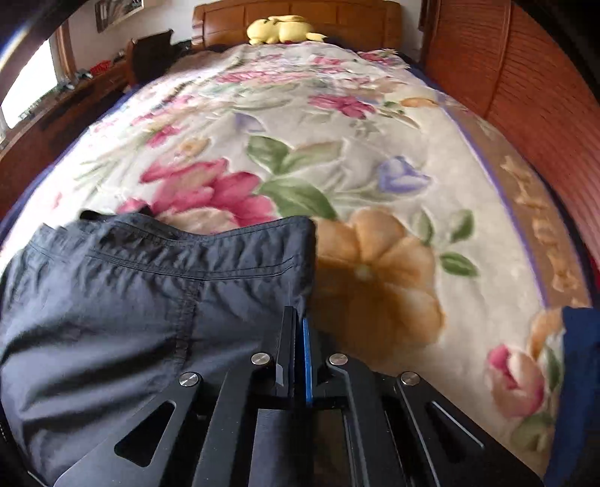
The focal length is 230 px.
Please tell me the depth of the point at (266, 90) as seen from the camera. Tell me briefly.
The estimated depth of the point at (266, 90) from the camera is 47.8 cm.

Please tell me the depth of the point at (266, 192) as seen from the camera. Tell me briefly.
The estimated depth of the point at (266, 192) from the camera is 27.0 cm.

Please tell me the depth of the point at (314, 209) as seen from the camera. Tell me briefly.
The estimated depth of the point at (314, 209) from the camera is 25.1 cm.

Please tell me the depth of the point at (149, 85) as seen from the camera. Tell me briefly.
The estimated depth of the point at (149, 85) from the camera is 74.0 cm.

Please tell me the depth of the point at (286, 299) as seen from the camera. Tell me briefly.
The estimated depth of the point at (286, 299) from the camera is 15.1 cm.

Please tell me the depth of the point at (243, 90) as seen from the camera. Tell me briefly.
The estimated depth of the point at (243, 90) from the camera is 51.6 cm.

